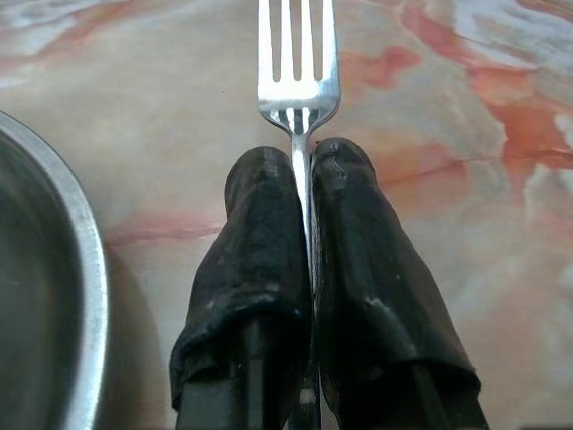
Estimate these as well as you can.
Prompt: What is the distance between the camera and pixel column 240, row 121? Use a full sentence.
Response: The camera's distance to pixel column 240, row 121 comes out to 6.9 in.

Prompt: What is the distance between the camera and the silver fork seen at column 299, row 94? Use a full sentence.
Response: The camera's distance to the silver fork seen at column 299, row 94 comes out to 4.6 in.

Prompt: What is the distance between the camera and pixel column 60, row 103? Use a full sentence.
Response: The camera's distance to pixel column 60, row 103 comes out to 7.1 in.

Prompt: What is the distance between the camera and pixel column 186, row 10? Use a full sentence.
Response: The camera's distance to pixel column 186, row 10 comes out to 9.3 in.

